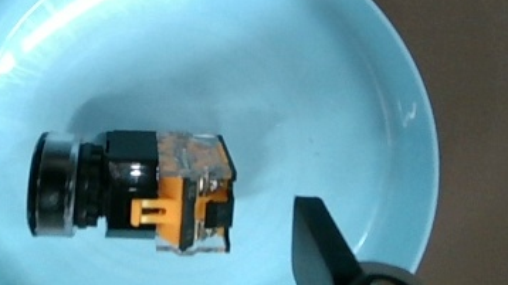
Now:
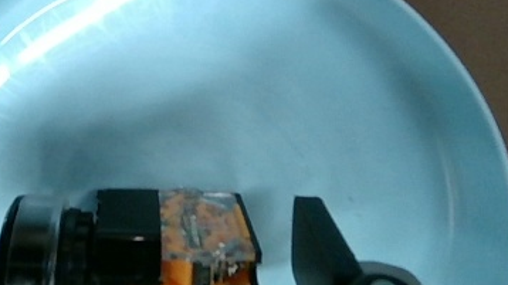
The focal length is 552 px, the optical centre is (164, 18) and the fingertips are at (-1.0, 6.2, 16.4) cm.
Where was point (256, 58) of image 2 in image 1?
[238, 27]
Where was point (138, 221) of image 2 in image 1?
[140, 152]
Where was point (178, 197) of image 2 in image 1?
[171, 137]
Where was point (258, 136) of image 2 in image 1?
[239, 90]
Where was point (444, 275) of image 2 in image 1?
[380, 215]
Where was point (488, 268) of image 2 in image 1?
[413, 211]
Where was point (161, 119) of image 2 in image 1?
[159, 75]
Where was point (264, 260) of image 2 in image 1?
[239, 180]
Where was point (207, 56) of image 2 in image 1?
[199, 23]
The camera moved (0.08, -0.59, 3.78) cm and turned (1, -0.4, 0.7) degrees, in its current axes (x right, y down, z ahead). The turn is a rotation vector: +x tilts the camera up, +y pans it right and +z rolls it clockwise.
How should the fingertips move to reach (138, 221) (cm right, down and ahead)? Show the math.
In image 1: (140, 152)
Lens distortion: small
Without the rotation = (140, 152) rotated by (-1, 0.4, -0.7) degrees = (145, 162)
Shift in y = 162 - 221 = -59 px
Pixels from centre = 162 - 18 = 144 px
Depth = (focal length * move down - pixels from centre * move ahead) / shift = (552 * (-0.59) - 144 * 3.78) / (-59) = (-325.68 - 544.32) / (-59) = -870 / (-59) = 14.7 cm
Right of the camera = (x - centre x) * depth / focal length = (138 - 164) * 14.7 / 552 = -0.7 cm
Down from the camera = (y - centre y) * depth / focal length = (221 - 18) * 14.7 / 552 = 5.4 cm
From the fingertips = (right, down, depth) - fingertips = (-0.7, 5.4, 14.7) - (-1.0, 6.2, 16.4) = (0.3, -0.8, -1.7) cm
Is that point where the fingertips would close? yes
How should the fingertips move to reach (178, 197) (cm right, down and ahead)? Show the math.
In image 1: (171, 137)
Lens distortion: small
Without the rotation = (171, 137) rotated by (-1, 0.4, -0.7) degrees = (176, 147)
Shift in y = 147 - 197 = -50 px
Pixels from centre = 147 - 18 = 129 px
Depth = (focal length * move down - pixels from centre * move ahead) / shift = (552 * (-0.59) - 129 * 3.78) / (-50) = (-325.68 - 487.62) / (-50) = -813.3 / (-50) = 16.3 cm
Right of the camera = (x - centre x) * depth / focal length = (178 - 164) * 16.3 / 552 = 0.4 cm
Down from the camera = (y - centre y) * depth / focal length = (197 - 18) * 16.3 / 552 = 5.3 cm
From the fingertips = (right, down, depth) - fingertips = (0.4, 5.3, 16.3) - (-1.0, 6.2, 16.4) = (1.4, -0.9, -0.1) cm
Is that point where the fingertips would close? yes
